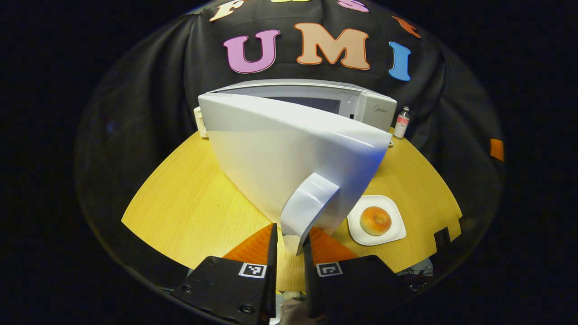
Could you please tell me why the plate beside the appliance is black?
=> The plate is actually white, not black.
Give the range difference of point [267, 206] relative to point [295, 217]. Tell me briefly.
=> I'd say 13.0cm.
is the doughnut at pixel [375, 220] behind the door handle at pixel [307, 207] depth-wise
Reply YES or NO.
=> YES
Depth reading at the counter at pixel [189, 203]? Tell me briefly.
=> The depth is 28.7cm.
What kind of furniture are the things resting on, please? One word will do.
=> Table
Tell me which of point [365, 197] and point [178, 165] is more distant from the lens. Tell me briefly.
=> I think point [178, 165].
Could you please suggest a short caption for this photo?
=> Robot gripper at an appliance door
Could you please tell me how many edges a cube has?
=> Twelve edges
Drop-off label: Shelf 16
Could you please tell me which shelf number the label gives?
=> The label gives shelf number 16.
